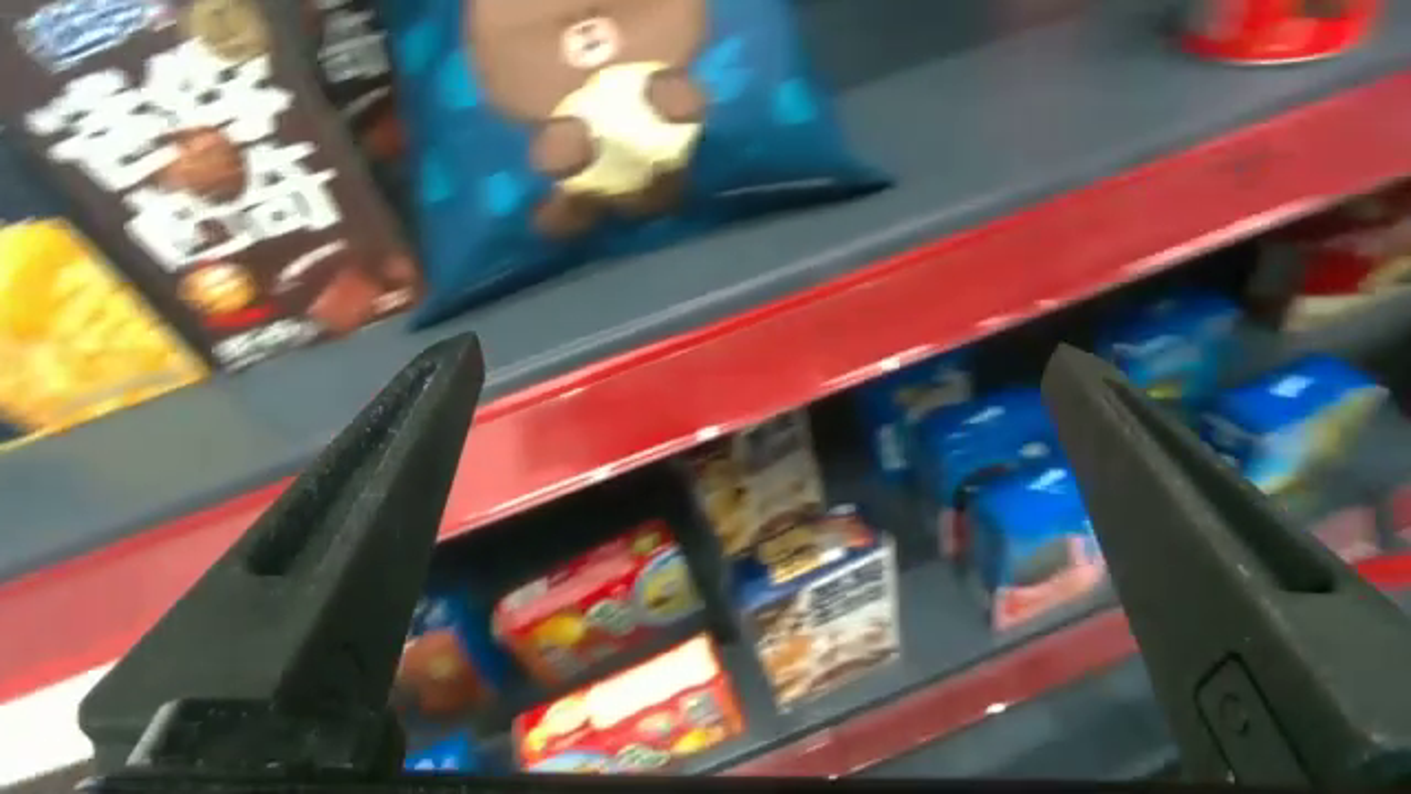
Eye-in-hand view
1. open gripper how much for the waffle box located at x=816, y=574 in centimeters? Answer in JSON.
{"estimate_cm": 11.0}
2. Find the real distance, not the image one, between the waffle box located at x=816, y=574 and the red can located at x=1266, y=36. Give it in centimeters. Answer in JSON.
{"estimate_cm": 36.2}
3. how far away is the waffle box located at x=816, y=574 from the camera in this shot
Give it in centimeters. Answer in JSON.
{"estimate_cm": 48.1}
